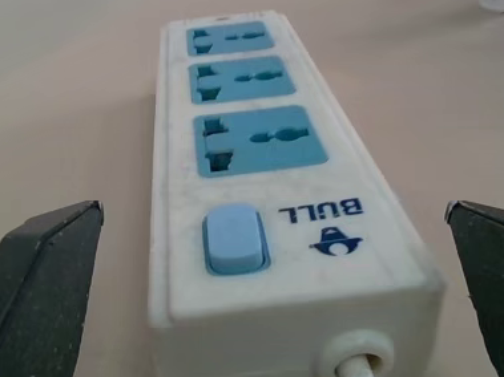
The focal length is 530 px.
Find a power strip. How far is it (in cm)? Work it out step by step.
Pixel: (270, 206)
Endpoints: (151, 240), (407, 218)
Apparent size = √((407 − 151)² + (240 − 218)²) = 257 px
Actual size ≈ 4.9 cm
Distance = focal length × actual size / apparent size = 530 × 4.9 / 257 = 10.1 cm
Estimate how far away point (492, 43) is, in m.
0.249
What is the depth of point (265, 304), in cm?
8.7
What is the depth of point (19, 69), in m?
0.282
